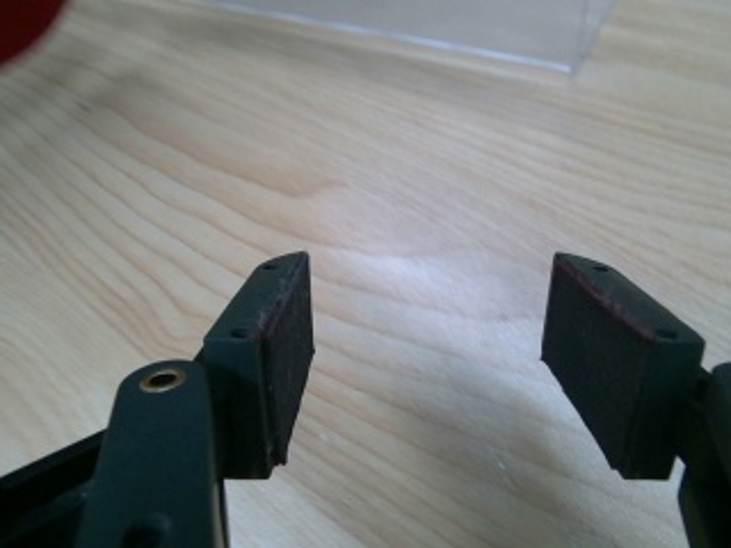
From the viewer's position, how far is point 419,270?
15.6 cm

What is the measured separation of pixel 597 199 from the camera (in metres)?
0.155

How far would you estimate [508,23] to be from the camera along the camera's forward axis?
183mm

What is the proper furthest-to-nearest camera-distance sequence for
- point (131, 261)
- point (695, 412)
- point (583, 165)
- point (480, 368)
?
point (131, 261) > point (583, 165) > point (480, 368) > point (695, 412)

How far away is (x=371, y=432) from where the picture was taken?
135mm

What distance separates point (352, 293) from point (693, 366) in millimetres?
102

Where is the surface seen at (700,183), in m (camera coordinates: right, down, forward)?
(0.105, -0.028, 0.150)

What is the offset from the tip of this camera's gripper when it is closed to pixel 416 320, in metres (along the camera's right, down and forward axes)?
(0.001, 0.008, 0.036)

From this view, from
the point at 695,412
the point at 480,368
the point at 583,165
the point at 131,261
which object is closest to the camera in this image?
the point at 695,412

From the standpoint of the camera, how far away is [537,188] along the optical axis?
0.162m

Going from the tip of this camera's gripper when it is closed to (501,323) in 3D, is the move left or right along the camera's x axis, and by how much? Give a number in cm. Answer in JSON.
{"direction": "right", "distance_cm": 2.5}

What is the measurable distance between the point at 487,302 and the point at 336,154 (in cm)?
8.3

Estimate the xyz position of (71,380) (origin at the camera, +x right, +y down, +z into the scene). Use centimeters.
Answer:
(-9.4, 3.4, 16.4)

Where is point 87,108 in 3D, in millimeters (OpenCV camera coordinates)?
(-128, -77, 234)

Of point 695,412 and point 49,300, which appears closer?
point 695,412

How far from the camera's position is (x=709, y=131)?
0.159 meters

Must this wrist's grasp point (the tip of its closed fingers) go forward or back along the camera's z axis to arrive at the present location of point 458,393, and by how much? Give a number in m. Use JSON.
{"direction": "forward", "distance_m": 0.023}

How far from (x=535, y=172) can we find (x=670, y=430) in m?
0.110

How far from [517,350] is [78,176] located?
0.188 metres

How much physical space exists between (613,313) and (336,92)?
0.522 ft

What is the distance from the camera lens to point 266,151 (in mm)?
196

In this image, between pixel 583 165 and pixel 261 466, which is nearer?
pixel 261 466

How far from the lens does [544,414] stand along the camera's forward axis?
0.418 feet

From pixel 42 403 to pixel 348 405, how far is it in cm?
10.0

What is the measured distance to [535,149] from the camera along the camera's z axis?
0.556 feet

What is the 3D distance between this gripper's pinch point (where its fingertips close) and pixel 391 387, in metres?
0.038

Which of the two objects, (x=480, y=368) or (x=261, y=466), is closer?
(x=261, y=466)
